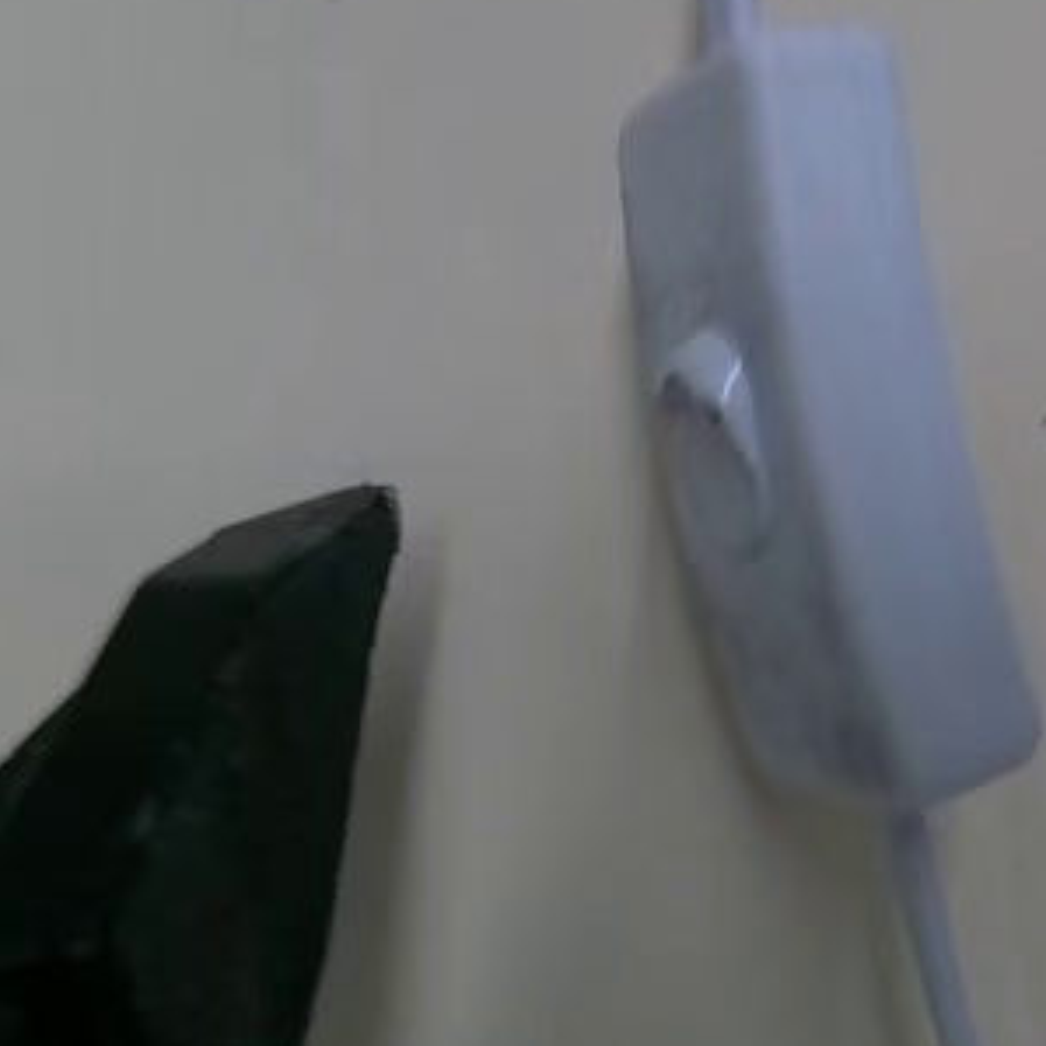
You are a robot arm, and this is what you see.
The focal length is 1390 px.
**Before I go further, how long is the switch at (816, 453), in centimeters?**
5.6 cm.

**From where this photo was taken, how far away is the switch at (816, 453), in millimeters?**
96 mm.

